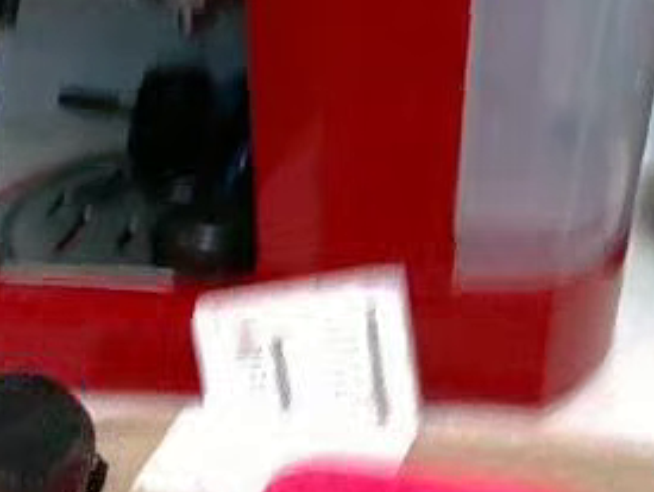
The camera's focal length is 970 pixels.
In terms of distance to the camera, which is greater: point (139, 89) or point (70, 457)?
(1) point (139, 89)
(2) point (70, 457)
(1)
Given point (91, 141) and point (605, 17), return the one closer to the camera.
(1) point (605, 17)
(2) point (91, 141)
(1)
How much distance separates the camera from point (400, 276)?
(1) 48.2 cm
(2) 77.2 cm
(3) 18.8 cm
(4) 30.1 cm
(4)
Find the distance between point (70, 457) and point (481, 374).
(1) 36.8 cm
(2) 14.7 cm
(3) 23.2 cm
(3)
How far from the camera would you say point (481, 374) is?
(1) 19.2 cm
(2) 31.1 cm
(2)
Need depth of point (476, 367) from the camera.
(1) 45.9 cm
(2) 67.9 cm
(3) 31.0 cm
(3)
